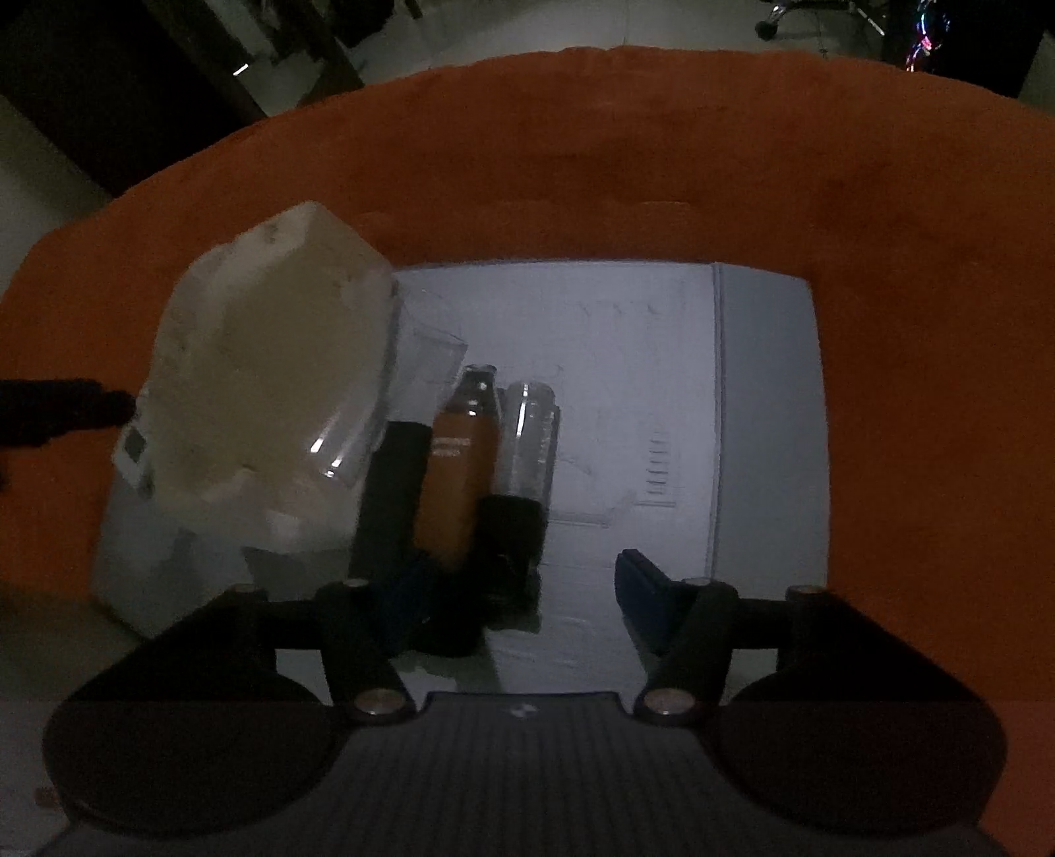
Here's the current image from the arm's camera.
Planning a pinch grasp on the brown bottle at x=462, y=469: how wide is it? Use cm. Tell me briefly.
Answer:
About 2.4 cm, judging by the image.
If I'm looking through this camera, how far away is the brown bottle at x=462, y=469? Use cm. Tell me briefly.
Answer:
It's about 17.9 cm away.
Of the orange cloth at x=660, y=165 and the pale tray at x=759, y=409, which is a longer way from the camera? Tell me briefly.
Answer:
My answer is the orange cloth.
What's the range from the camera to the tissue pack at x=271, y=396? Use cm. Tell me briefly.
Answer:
Approximately 17.6 cm.
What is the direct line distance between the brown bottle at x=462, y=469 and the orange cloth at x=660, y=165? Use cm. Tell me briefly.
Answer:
They're about 19.2 cm apart.
